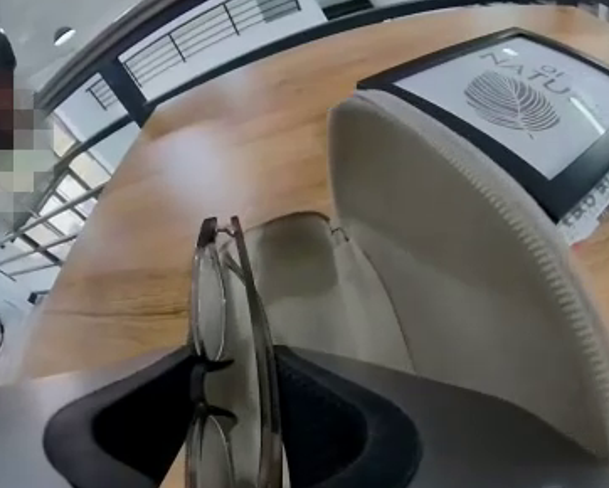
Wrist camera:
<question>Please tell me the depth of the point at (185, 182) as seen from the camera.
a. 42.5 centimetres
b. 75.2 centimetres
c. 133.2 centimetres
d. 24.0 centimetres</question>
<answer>d</answer>
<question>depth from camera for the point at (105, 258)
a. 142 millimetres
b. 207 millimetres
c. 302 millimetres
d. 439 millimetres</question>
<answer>b</answer>
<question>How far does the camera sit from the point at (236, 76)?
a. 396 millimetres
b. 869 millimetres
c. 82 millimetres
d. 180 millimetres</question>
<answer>a</answer>
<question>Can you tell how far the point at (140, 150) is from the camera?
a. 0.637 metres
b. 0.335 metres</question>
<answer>b</answer>
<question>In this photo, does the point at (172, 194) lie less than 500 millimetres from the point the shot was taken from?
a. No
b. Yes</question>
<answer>b</answer>
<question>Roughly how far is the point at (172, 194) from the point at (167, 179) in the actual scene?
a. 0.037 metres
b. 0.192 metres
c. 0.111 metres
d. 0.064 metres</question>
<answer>a</answer>
